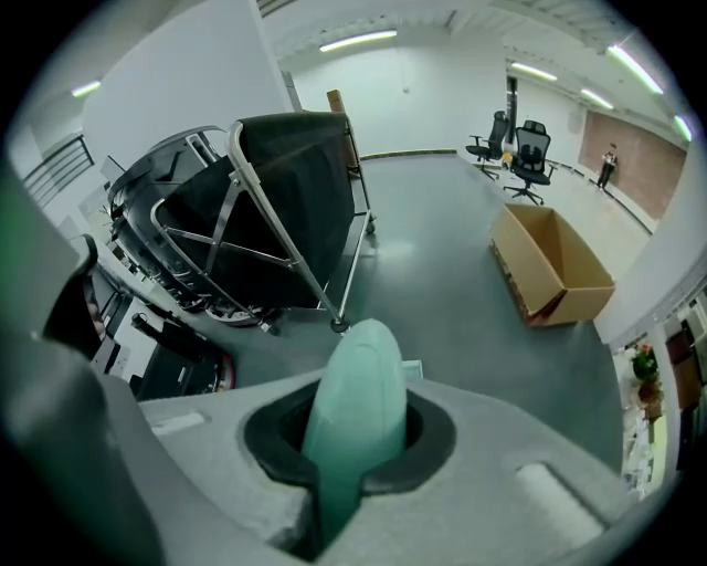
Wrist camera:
**Question:** I'm trying to tell which is farther from the camera, the spot at [435, 291] or the spot at [363, 182].
**Answer:** spot at [363, 182]

**Question:** I'm trying to tell which is farther from the camera, the spot at [380, 167] or the spot at [431, 223].
**Answer:** spot at [380, 167]

**Question:** I want to know how far the spot at [425, 325] is from the camera. (in cm)
**Answer:** 72.1

